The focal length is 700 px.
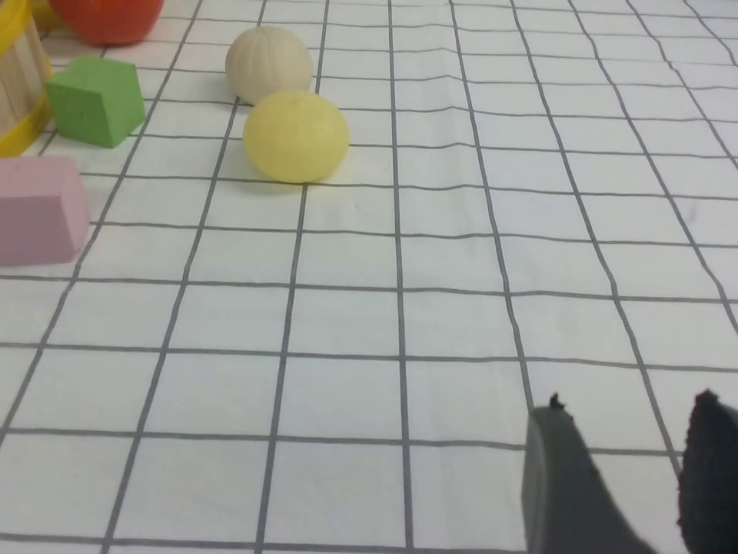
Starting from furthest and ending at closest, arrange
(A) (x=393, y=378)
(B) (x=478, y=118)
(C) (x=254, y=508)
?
(B) (x=478, y=118), (A) (x=393, y=378), (C) (x=254, y=508)

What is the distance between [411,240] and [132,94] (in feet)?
0.597

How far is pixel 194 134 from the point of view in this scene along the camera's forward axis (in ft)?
1.311

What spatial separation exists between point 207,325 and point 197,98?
0.197 metres

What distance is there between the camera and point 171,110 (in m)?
0.420

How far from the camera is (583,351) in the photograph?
0.285 m

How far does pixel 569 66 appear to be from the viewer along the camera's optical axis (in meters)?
0.478

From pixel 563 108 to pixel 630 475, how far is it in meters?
0.260

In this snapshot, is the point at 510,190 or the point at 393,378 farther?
the point at 510,190

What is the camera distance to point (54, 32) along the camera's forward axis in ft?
1.596

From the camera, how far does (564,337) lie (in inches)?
11.45

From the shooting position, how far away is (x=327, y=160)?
35.7 cm

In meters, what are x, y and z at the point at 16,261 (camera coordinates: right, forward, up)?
(-0.157, 0.309, 0.007)

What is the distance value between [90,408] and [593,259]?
228mm

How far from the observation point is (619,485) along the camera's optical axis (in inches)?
9.46

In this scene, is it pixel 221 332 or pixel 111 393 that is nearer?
pixel 111 393

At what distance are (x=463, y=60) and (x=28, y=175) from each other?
0.970 feet

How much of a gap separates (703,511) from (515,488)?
13.5 cm

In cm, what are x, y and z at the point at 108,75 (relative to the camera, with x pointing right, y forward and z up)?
(-14.0, 37.5, 10.8)

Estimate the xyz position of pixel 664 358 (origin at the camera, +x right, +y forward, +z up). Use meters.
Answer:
(0.119, 0.285, -0.033)

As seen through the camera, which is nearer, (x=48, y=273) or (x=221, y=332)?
(x=221, y=332)

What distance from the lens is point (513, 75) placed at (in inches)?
18.37

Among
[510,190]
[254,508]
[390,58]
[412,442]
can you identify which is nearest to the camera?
[254,508]
